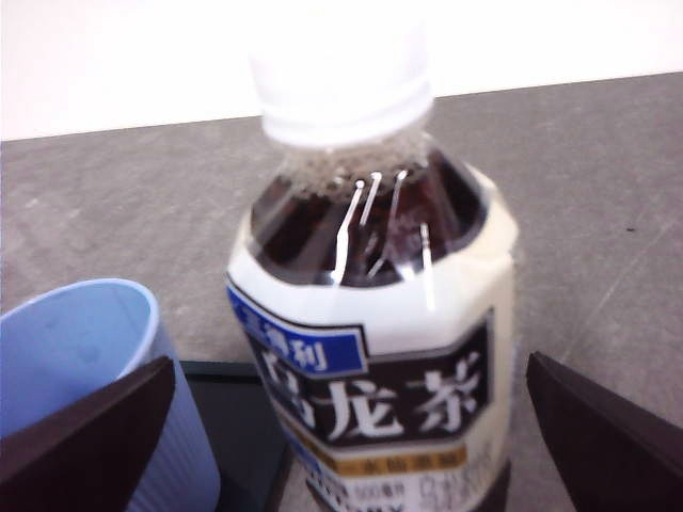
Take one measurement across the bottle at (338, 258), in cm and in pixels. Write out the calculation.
Actual size ≈ 5.8 cm
Edges: (229, 258), (512, 258)
Apparent size = 512 − 229 = 283 px
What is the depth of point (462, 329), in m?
0.08
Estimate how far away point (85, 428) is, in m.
0.09
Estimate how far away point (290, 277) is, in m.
0.08
